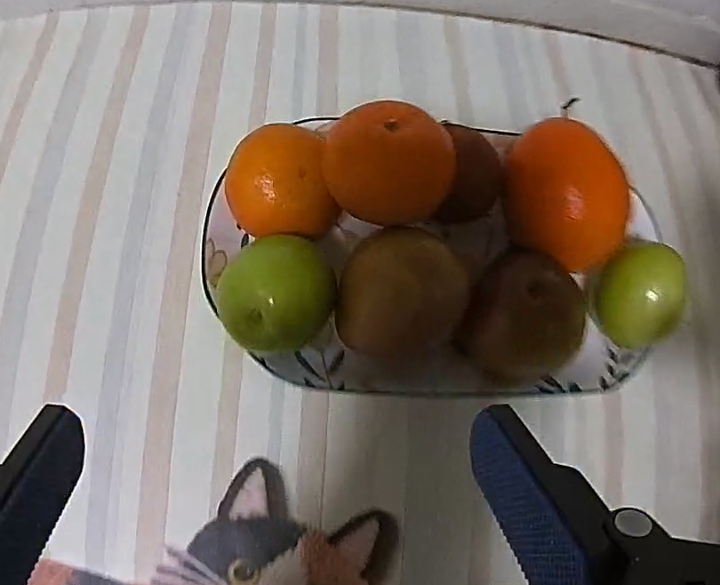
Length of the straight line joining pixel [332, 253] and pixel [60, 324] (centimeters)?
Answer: 16.1
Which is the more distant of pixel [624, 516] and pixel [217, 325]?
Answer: pixel [217, 325]
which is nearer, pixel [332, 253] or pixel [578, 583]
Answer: pixel [578, 583]
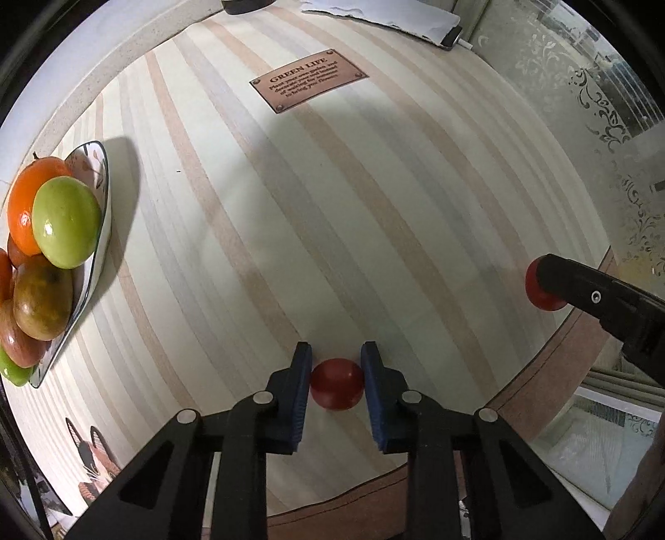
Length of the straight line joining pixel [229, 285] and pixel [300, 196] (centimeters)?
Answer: 6.0
